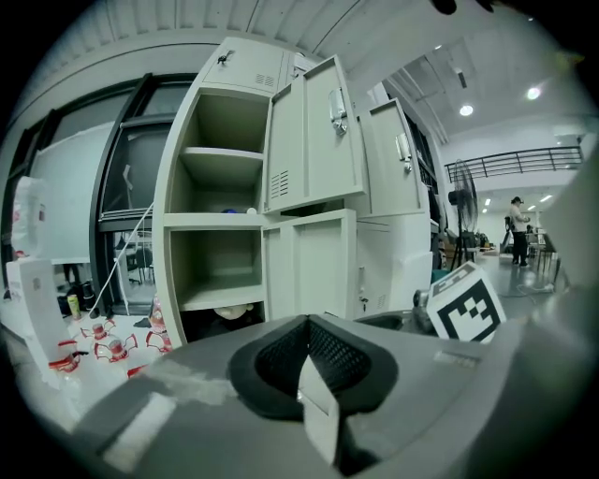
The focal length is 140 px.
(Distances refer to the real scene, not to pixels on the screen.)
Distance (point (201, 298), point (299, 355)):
39.8 centimeters
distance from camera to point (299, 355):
8.9 centimeters
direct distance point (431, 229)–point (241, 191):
162.1 centimeters
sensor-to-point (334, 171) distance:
23.0 centimeters
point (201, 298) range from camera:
34.6 centimeters
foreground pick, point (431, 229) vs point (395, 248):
point (395, 248)
